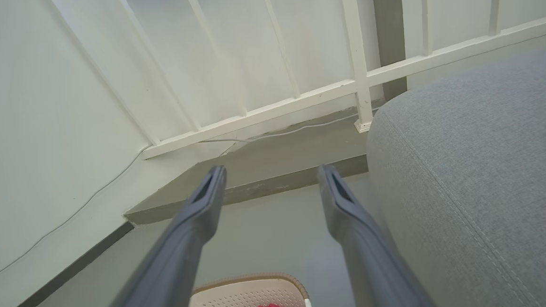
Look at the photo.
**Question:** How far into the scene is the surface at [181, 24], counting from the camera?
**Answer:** 841 mm

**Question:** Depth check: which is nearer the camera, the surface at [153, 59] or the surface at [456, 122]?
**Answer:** the surface at [456, 122]

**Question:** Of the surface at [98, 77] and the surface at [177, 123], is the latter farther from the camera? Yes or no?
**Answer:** yes

